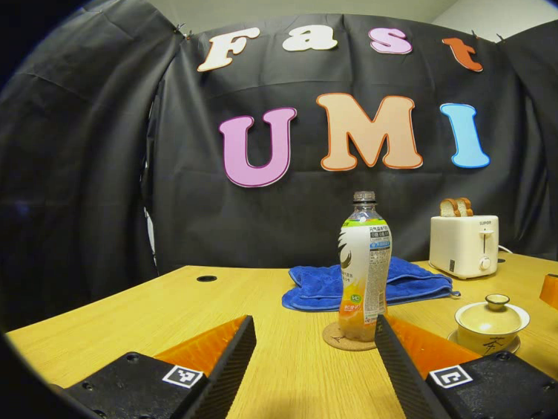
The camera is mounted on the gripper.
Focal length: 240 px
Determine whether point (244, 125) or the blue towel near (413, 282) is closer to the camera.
The blue towel near (413, 282)
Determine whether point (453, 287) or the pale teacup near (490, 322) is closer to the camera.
The pale teacup near (490, 322)
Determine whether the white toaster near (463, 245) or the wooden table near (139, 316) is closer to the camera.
The wooden table
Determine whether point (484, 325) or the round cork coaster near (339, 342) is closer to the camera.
Point (484, 325)
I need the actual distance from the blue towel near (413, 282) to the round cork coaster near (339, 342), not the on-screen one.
0.223 metres
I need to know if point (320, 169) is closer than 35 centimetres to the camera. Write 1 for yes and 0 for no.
0
